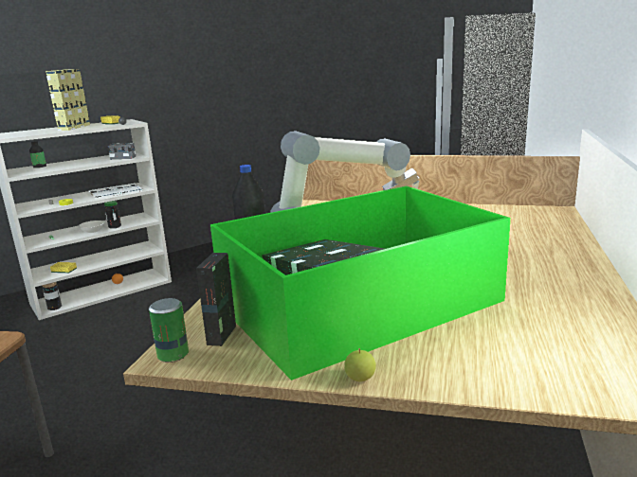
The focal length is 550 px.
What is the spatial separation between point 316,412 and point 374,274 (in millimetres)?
1096

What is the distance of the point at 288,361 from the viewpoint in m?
1.08

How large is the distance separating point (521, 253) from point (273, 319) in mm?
907

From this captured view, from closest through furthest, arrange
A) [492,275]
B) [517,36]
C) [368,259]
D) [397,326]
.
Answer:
[368,259]
[397,326]
[492,275]
[517,36]

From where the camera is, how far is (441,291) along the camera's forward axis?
4.039ft

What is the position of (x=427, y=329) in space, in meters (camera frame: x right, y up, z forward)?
(0.248, -0.209, 1.242)

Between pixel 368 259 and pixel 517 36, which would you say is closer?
pixel 368 259

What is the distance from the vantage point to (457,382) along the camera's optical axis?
1.04m

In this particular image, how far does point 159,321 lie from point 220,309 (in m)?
0.13

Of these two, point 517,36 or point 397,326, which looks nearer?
point 397,326

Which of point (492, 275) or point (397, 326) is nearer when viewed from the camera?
point (397, 326)

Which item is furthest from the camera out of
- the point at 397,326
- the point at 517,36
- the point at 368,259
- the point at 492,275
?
the point at 517,36

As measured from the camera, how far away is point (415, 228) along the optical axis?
63.11 inches

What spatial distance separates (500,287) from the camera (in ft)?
4.37

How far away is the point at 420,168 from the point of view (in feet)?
7.14

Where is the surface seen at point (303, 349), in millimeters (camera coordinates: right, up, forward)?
(-29, -219, 1081)

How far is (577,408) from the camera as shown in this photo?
3.112 ft

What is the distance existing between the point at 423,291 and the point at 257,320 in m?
0.37

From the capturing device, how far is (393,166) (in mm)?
1673

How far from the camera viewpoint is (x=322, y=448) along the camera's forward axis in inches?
73.30

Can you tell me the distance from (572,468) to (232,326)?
1201 mm

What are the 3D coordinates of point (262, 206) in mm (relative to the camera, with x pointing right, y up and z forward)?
(-158, 89, 1558)

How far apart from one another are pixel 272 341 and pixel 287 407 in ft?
3.42
